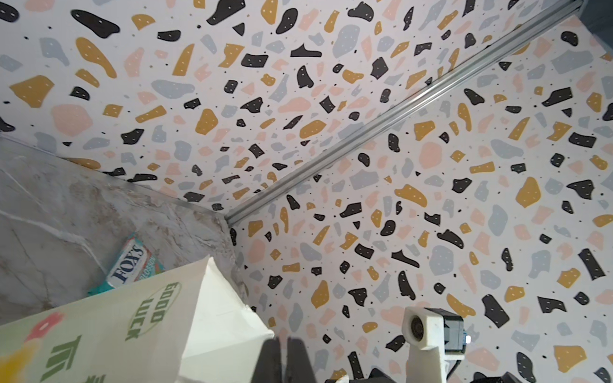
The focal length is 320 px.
Query: Pick the farther one: the spot at pixel 265,303 or the spot at pixel 181,232.
Result: spot at pixel 265,303
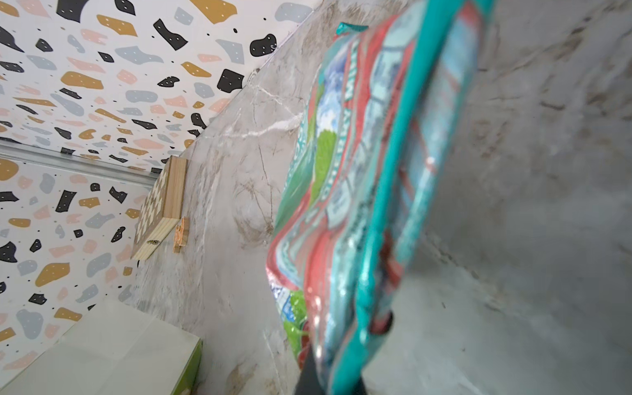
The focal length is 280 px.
Query: Pick the farther one: the spot at pixel 267,42 or the spot at pixel 622,125.
Result: spot at pixel 267,42
